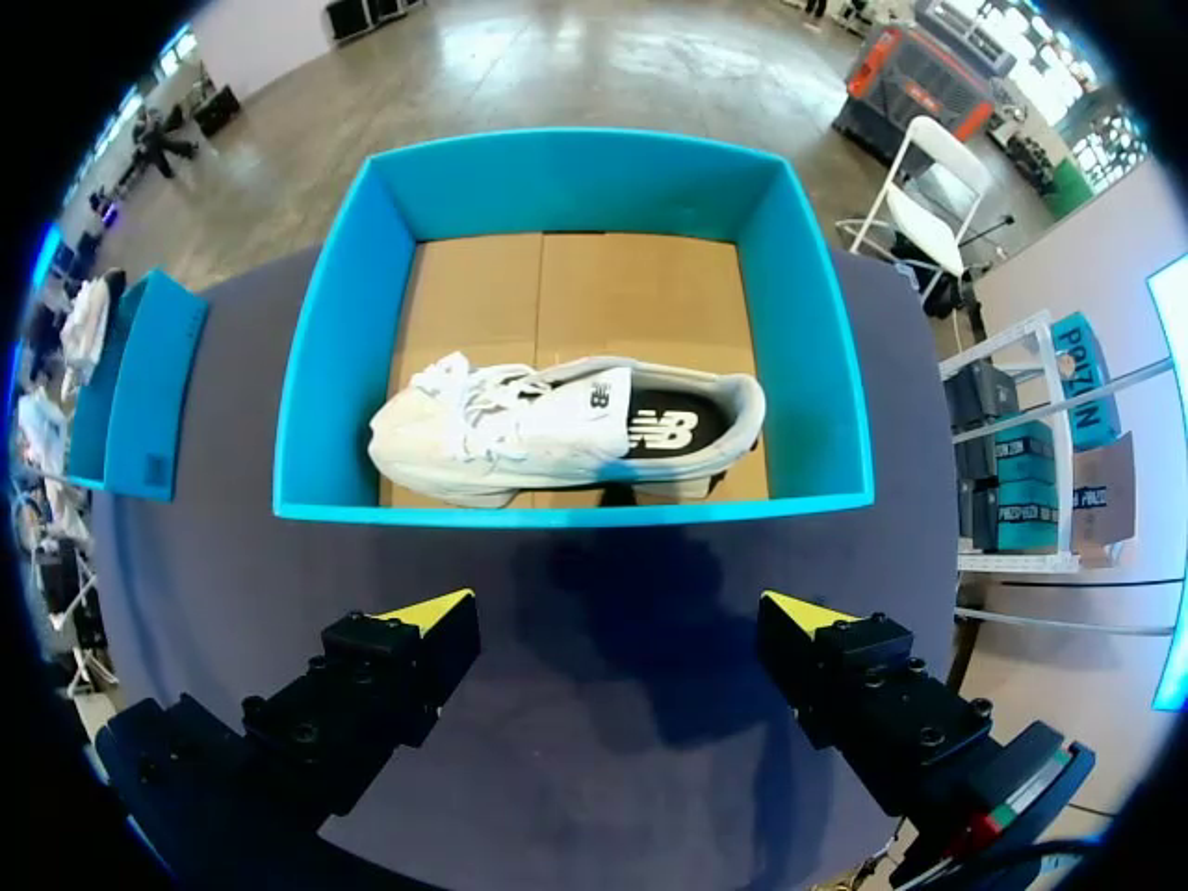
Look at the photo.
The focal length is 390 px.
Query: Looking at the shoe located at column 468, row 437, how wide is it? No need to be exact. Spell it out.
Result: Three inches.
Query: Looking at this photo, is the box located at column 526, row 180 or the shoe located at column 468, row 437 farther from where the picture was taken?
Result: The box.
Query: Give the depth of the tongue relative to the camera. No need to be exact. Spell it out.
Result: Nine inches.
